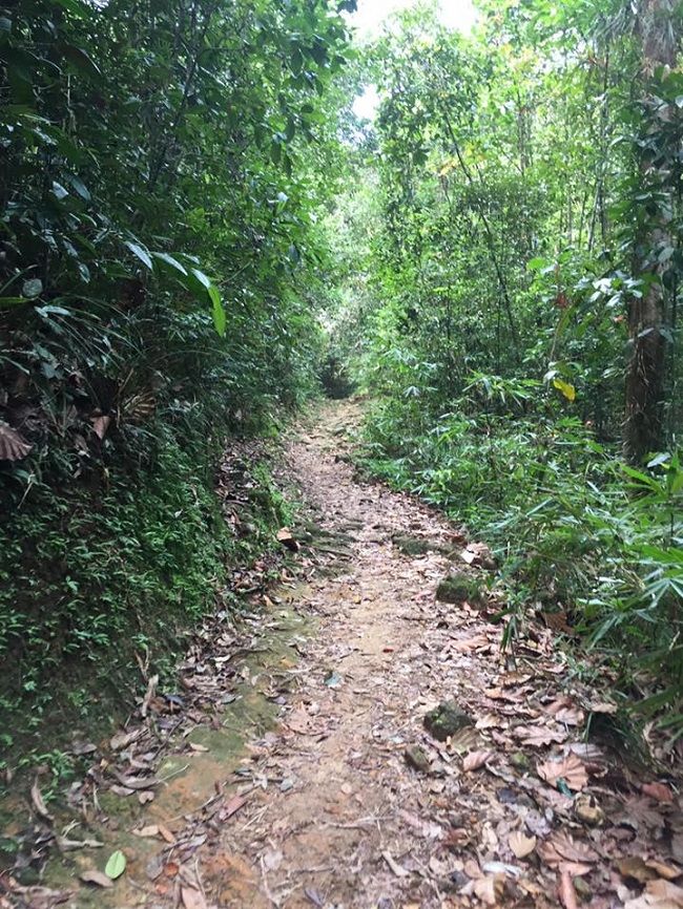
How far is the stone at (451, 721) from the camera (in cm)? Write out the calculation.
Edges: (426, 731), (465, 710)
Physical size ≈ 22.8 cm
Size in pixels = √((465 - 426)² + (731 - 710)²) = 44 px
Focal length ≈ 520 px
Depth = focal length × physical size / size in pixels = 520 × 22.8 / 44 = 269.5 cm
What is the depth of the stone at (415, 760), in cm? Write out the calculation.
Edges: (417, 745), (417, 772)
Physical size ≈ 12.8 cm
Size in pixels = 772 - 745 = 27 px
Depth = focal length × physical size / size in pixels = 520 × 12.8 / 27 = 246.5 cm
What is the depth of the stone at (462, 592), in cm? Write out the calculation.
Edges: (436, 588), (483, 590)
Physical size ≈ 37.8 cm
Size in pixels = √((483 - 436)² + (590 - 588)²) = 47 px
Depth = focal length × physical size / size in pixels = 520 × 37.8 / 47 = 418.2 cm
